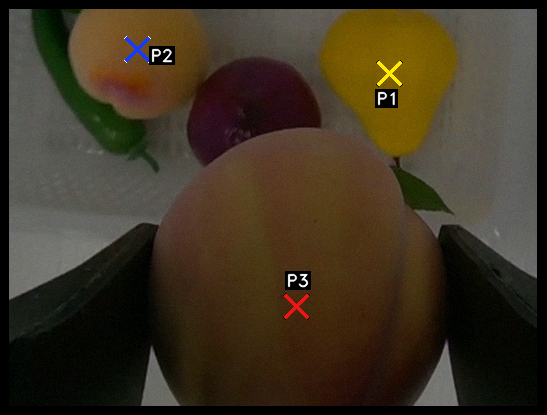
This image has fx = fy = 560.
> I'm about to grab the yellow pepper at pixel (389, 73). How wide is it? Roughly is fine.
7 cm
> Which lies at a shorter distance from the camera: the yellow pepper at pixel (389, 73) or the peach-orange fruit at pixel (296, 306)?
The peach-orange fruit
